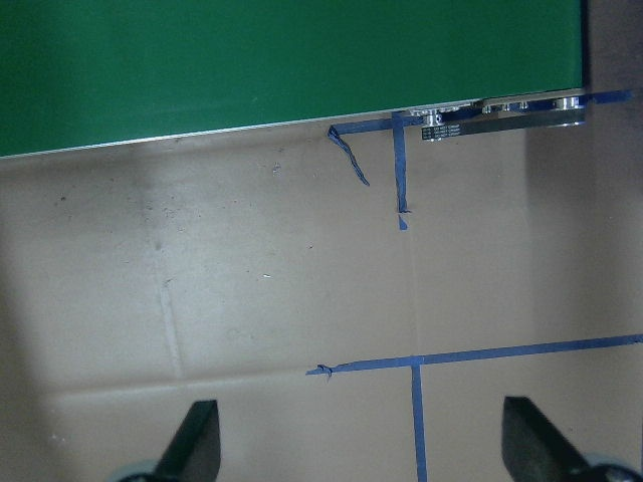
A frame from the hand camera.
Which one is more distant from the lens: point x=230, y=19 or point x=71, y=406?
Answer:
point x=71, y=406
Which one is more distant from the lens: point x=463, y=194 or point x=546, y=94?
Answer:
point x=463, y=194
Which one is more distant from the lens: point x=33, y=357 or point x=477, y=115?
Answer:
point x=33, y=357
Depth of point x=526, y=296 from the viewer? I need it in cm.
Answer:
46.7 cm
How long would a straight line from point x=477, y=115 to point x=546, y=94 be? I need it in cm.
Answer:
5.1 cm
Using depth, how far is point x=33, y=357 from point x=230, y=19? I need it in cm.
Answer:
40.1 cm
